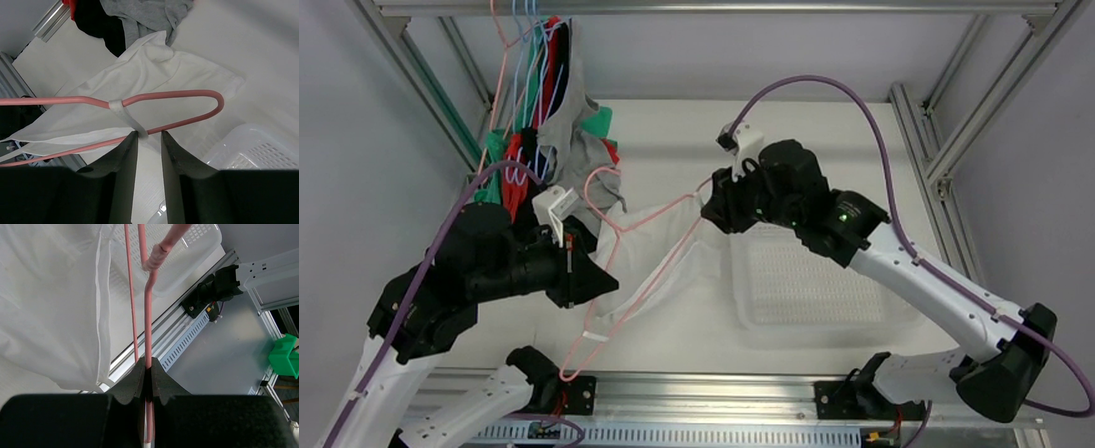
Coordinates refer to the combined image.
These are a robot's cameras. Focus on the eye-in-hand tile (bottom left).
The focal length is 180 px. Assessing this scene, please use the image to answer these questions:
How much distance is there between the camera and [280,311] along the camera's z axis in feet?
7.440

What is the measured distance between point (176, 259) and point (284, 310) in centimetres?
227.5

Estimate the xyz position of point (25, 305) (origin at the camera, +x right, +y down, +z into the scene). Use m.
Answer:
(-0.251, -0.067, 0.362)

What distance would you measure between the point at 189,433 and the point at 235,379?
73.5 centimetres

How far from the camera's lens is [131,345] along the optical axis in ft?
1.560

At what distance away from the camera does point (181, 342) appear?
562mm

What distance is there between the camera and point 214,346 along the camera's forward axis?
64.0 centimetres

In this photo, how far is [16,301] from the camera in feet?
1.164

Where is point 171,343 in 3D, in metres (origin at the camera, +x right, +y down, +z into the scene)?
(0.061, 0.013, 0.542)

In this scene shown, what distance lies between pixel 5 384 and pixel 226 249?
0.863 metres

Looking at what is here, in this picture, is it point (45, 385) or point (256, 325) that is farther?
point (256, 325)

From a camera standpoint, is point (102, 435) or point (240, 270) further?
point (240, 270)

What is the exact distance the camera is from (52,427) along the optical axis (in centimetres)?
3.0

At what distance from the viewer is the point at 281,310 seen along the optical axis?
2.246m

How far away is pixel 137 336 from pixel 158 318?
8.7 centimetres

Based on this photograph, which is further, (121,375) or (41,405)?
(121,375)

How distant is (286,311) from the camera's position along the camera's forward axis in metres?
2.226

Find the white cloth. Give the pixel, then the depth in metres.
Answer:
[51,308], 0.387 metres
